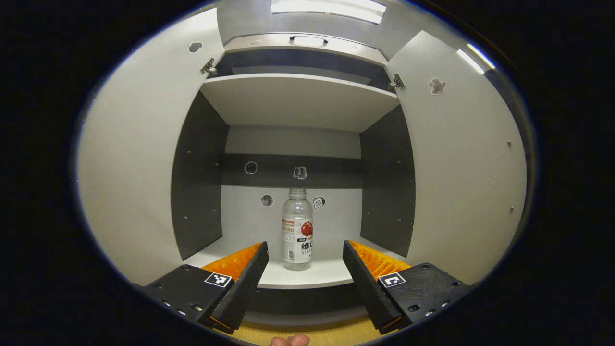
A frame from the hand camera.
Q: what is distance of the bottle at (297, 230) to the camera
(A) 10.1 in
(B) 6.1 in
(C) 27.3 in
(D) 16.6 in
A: A
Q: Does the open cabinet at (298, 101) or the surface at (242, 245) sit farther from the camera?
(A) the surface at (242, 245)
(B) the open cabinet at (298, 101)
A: A
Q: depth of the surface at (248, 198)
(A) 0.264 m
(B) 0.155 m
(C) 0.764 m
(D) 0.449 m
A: D
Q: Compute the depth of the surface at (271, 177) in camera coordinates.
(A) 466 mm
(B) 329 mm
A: A
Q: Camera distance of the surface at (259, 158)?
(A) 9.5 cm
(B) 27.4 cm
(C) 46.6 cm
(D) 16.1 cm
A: C
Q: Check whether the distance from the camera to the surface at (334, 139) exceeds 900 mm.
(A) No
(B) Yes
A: A
